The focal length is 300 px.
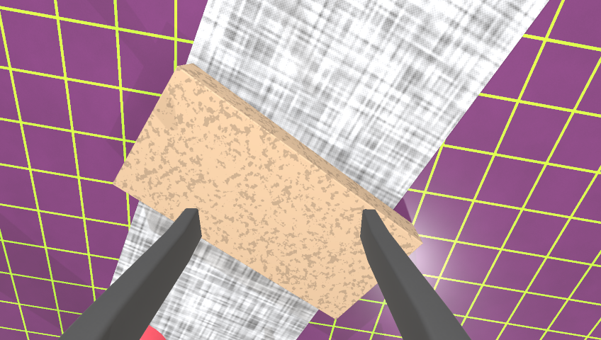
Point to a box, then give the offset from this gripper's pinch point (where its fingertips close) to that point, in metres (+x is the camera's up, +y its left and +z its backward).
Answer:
[256, 192], offset (0.014, 0.021, -0.052)

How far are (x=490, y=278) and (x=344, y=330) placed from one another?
153 mm

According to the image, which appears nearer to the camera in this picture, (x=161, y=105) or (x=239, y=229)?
(x=161, y=105)

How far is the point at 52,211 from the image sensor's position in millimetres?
281

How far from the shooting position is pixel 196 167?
0.22 metres

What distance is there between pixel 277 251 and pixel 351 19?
0.18 meters

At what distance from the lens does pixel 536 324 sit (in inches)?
12.04

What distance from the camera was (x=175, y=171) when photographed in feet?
0.74

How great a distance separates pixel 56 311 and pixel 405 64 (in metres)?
0.42

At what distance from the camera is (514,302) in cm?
29.6

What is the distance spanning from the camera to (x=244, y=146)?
215mm

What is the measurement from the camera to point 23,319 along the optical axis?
33.9 centimetres

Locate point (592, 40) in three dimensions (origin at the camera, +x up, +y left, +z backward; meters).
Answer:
(0.088, -0.197, -0.206)

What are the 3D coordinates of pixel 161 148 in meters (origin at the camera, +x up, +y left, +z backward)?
(0.016, 0.100, -0.219)

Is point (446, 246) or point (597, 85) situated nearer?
point (597, 85)

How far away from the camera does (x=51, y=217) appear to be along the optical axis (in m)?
0.28

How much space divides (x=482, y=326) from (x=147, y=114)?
37.5 centimetres
